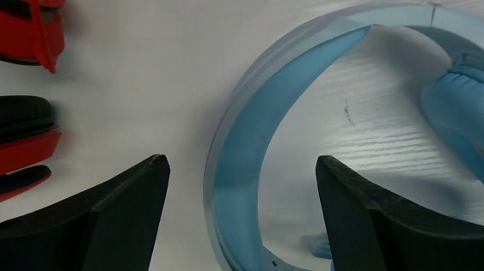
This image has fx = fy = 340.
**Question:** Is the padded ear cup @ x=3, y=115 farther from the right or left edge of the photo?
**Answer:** right

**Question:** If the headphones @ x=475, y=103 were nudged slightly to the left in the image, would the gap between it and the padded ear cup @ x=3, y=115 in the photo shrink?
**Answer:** yes

